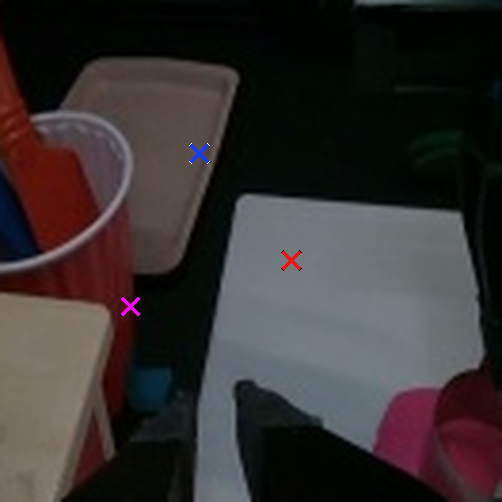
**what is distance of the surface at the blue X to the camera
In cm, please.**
About 46.6 cm

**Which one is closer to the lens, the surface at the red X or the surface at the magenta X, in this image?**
The surface at the magenta X

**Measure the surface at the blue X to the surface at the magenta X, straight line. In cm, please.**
About 18.3 cm

